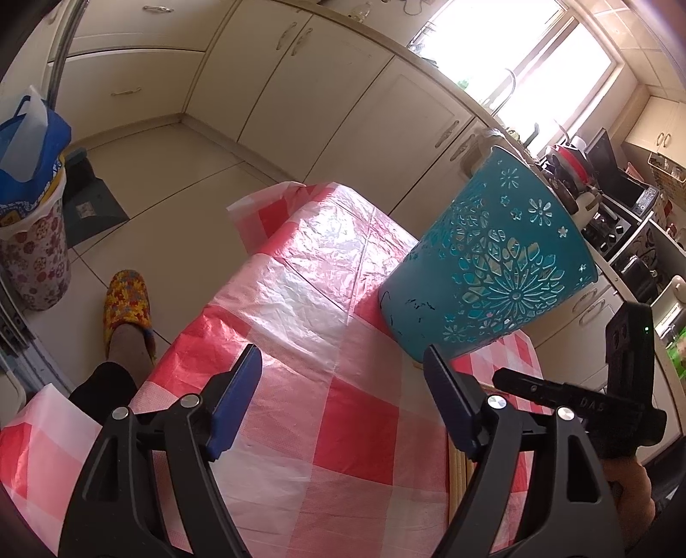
Taking depth into account, pixel (218, 375) and pixel (493, 413) are 0.096 m apart.
From the lens, pixel (493, 413) is about 0.064 m away.
In the real scene, pixel (498, 290) and pixel (453, 208) are separated by 0.068 m, point to point.
Between pixel (301, 233) and pixel (269, 63), the distance is 1.019 m.
Looking at pixel (364, 130) and pixel (498, 290), the one further back is pixel (364, 130).
Pixel (269, 63) lies at roughly 0.766 m from the camera.
The camera depth at pixel (218, 375) is 0.086 m.
